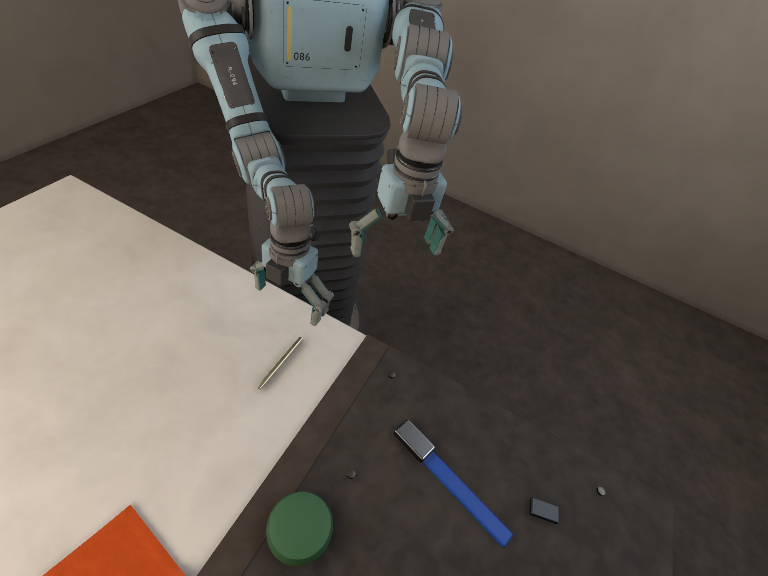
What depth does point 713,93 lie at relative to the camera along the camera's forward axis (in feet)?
6.06

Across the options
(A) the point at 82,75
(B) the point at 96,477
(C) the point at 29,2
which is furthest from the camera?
(A) the point at 82,75

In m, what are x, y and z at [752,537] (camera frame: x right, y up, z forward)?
(1.411, -0.955, 1.639)

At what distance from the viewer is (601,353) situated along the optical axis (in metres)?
2.12

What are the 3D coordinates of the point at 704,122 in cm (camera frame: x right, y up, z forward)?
(144.0, 74.4, 192.4)

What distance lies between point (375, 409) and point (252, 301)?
396 mm

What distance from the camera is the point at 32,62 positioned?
2185 millimetres

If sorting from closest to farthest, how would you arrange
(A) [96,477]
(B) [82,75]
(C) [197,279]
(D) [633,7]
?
(A) [96,477]
(C) [197,279]
(D) [633,7]
(B) [82,75]

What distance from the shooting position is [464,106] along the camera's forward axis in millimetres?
2376

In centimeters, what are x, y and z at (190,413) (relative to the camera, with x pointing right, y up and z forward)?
(-37.5, -24.4, 83.1)

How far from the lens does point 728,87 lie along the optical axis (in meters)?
1.81

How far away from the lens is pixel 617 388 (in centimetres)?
199.4

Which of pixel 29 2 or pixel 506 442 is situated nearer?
pixel 506 442

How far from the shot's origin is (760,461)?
1869 mm

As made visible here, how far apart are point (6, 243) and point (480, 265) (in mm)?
1987

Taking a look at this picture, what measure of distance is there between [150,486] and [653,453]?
1.90 m

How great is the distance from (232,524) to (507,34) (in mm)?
2273

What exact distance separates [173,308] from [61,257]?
1.022 ft

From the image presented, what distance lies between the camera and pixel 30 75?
220.3cm

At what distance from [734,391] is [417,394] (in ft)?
6.71

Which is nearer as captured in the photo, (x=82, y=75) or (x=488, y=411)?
(x=488, y=411)

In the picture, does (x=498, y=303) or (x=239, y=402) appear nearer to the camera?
(x=239, y=402)

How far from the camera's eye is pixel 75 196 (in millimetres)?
1157
